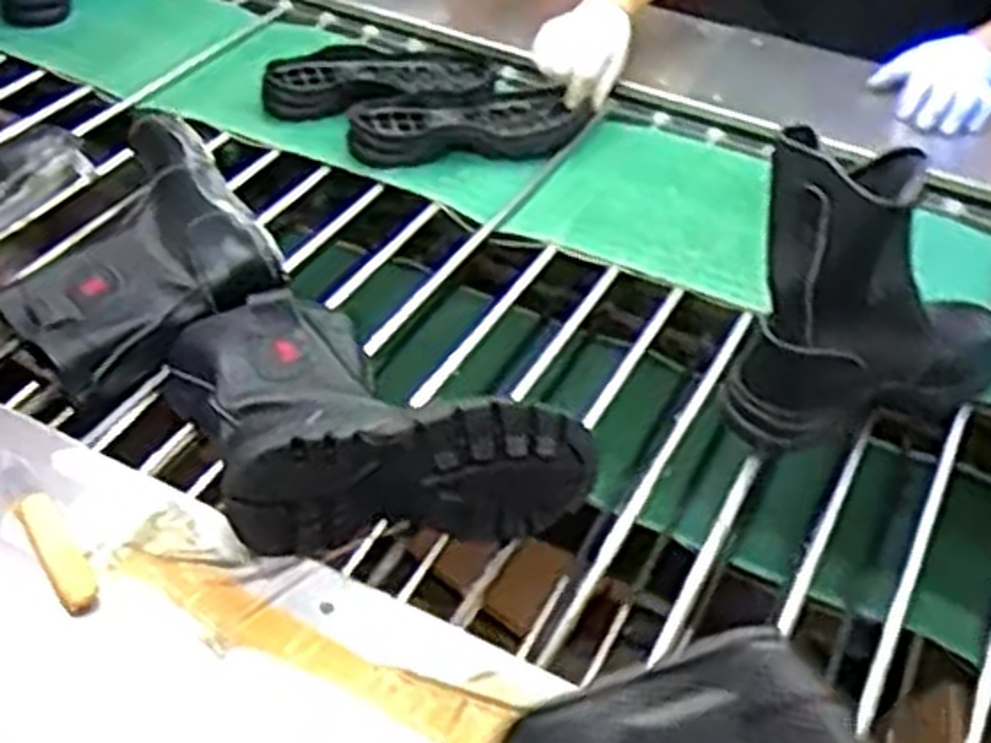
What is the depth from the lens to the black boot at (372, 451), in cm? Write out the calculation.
Opposite edges: (180, 333), (573, 511)
Actual span across the line of sight ≈ 35.5 cm
Apparent span = √((573 − 180)² + (511 − 333)²) = 431 px
Focal length ≈ 1160 px
Depth = focal length × actual span ÷ apparent span = 1160 × 35.5 ÷ 431 = 95.5 cm
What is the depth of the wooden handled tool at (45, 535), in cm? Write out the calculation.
Opposite edges: (2, 466), (96, 607)
Actual span across the line of sight ≈ 12.5 cm
Apparent span = √((96 − 2)² + (607 − 466)²) = 169 px
Depth = focal length × actual span ÷ apparent span = 1160 × 12.5 ÷ 169 = 85.8 cm
